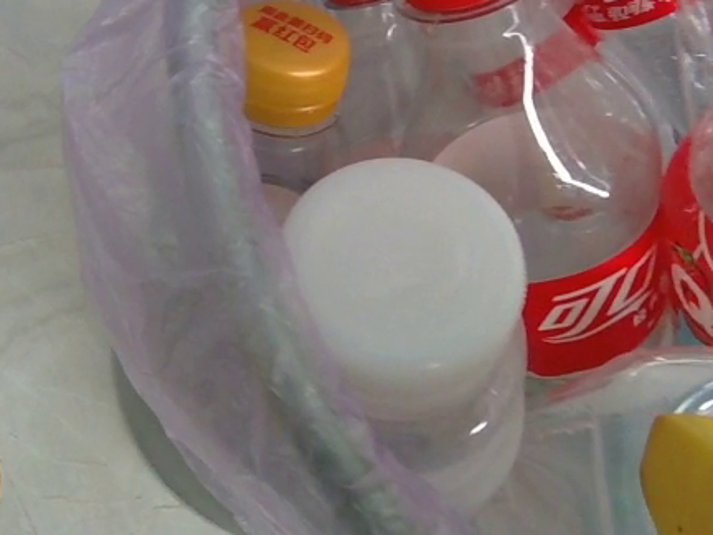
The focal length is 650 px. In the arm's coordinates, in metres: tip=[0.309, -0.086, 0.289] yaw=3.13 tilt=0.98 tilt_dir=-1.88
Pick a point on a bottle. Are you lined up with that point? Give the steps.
Bottle: at (408, 258)
Going straight down, the gripper lands at: (92, 507)
Offset right in the image ≈ 0.011 m
Offset up in the image ≈ 0.027 m
Image right, in the arm's axes = (cos(yaw), sin(yaw)) = (cos(3.13), sin(3.13)) = (-1.000, 0.012)
Image up, in the arm's axes = (-sin(yaw), cos(yaw)) = (-0.012, -1.000)
Move = offset right * image right + offset up * image up = 0.011 * (-1.000, 0.012) + 0.027 * (-0.012, -1.000) = (-0.011, -0.027) m
Target = tip + move = (0.309, -0.086) + (-0.011, -0.027) = (0.298, -0.113) m
Length of the move = sqrt((-0.011)^2 + (-0.027)^2) = 0.029 m
Lined up (within 0.02 m)? 0.029 >= 0.02, so no
